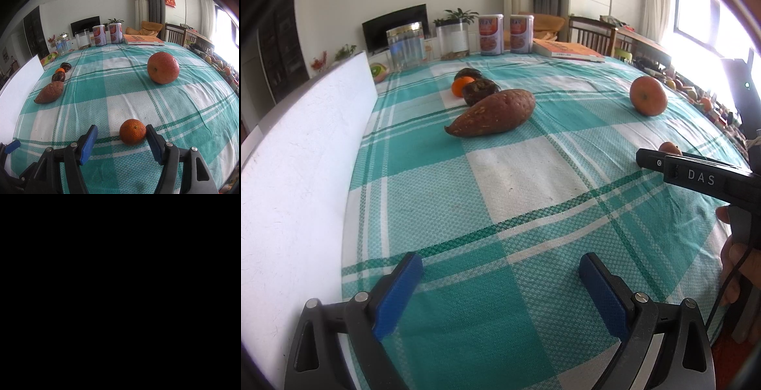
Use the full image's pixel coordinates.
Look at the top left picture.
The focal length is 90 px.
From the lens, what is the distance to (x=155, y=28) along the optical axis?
4.852ft

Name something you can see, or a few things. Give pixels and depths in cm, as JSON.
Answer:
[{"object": "small pebbly-skinned round orange mandarin", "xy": [132, 131], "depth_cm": 9.6}, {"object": "teal-and-white checked woven tablecloth", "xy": [119, 95], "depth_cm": 16.7}]

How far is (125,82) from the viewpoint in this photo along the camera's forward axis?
0.629 feet

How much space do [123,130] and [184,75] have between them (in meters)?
0.231

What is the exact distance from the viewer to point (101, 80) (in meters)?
0.204

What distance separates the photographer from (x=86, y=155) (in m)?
0.069

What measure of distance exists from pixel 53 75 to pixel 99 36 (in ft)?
1.044

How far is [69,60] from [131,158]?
41.9 centimetres

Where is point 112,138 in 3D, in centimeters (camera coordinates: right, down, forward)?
(-1.1, 4.8, 11.5)

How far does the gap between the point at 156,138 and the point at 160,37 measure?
2.615 meters

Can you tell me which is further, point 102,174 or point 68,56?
point 68,56

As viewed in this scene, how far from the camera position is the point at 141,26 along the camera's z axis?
71.68 inches

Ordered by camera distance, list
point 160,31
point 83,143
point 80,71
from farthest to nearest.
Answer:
1. point 160,31
2. point 80,71
3. point 83,143

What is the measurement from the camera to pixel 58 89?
0.527ft

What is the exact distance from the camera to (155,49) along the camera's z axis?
345 mm

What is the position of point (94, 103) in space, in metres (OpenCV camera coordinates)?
(-0.046, 0.002, 0.158)

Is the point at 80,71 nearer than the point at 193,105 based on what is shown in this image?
No

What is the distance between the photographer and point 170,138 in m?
0.109
